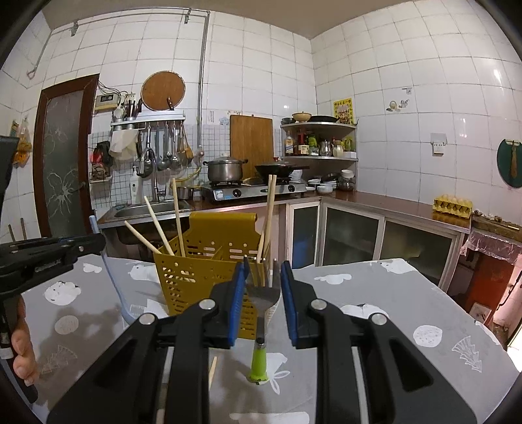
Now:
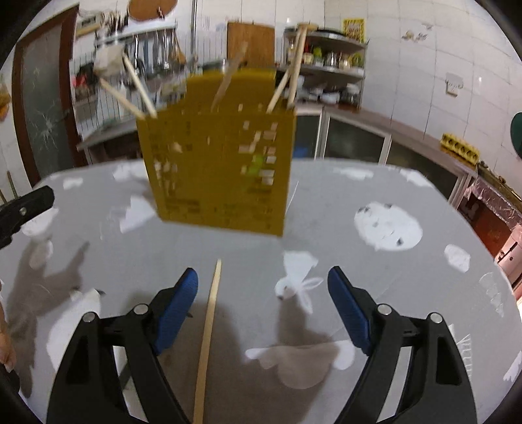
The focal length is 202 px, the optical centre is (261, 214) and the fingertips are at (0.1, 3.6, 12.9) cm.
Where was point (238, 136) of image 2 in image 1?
[227, 275]
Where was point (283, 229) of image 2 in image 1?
[264, 335]
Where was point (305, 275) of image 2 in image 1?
[277, 368]
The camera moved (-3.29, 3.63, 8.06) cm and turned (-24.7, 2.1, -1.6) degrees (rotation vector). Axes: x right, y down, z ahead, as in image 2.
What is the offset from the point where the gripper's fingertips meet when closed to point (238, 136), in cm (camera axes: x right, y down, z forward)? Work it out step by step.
In image 1: (227, 275)
Lens distortion: too large to triangulate
Depth ≈ 15.7 cm
Right of the camera ≈ -1.9 cm
Down from the camera ≈ -6.4 cm
From the fingertips = (right, down, depth) - fingertips = (-1.9, -6.4, 15.7) - (0.1, 3.6, 12.9) = (-2.0, -10.0, 2.8) cm
Is that point where the fingertips would close? no
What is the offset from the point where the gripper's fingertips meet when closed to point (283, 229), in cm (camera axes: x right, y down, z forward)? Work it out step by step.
In image 1: (264, 335)
Lens distortion: large, but it has little effect on this depth
Without the rotation = (264, 335) rotated by (24.7, -2.1, 1.6) degrees = (255, 236)
Shift in x = 255 - 283 = -28 px
Pixels from centre = 255 - 261 = -6 px
Depth = (focal length × move right - pixels from centre × move ahead) / shift = (202 × (-3.29) - (-6) × 8.06) / (-28) = (-664.58 - (-48.36)) / (-28) = -616.22 / (-28) = 22.0 cm
Right of the camera = (x - centre x) × depth / focal length = (283 - 261) × 22.0 / 202 = 2.4 cm
Down from the camera = (y - centre y) × depth / focal length = (229 - 214) × 22.0 / 202 = 1.6 cm
From the fingertips = (right, down, depth) - fingertips = (2.4, 1.6, 22.0) - (0.1, 3.6, 12.9) = (2.3, -2.0, 9.1) cm
Is that point where the fingertips would close? no
